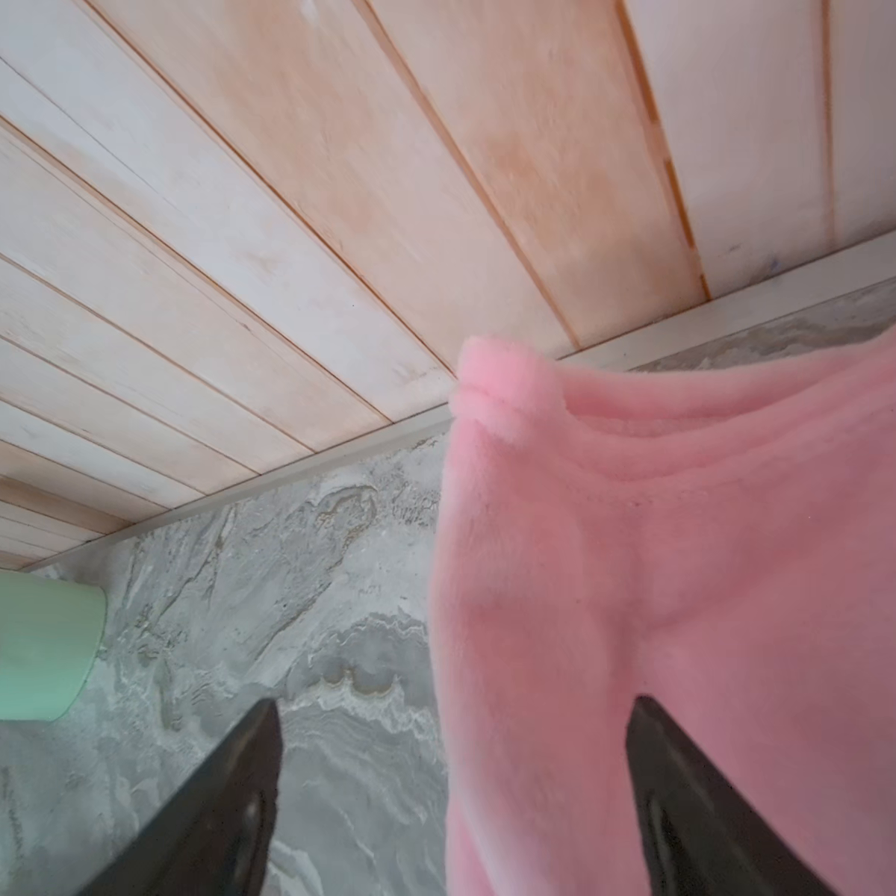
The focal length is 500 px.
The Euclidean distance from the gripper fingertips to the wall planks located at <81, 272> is 10.6 in.
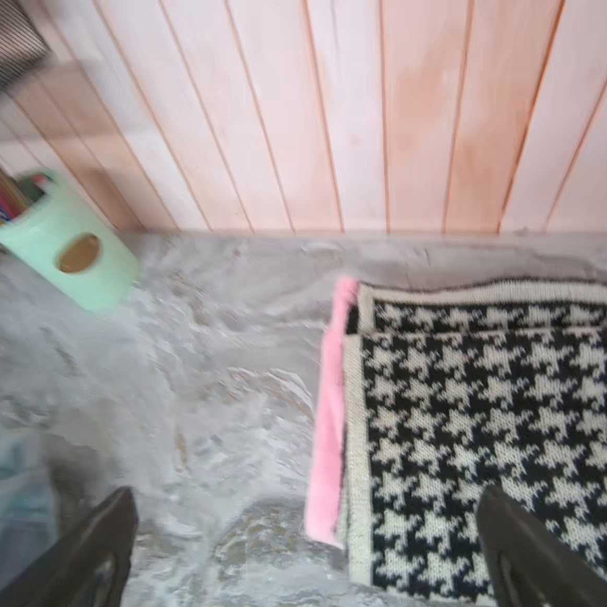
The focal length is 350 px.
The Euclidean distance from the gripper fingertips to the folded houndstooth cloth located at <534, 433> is 7.9 in.
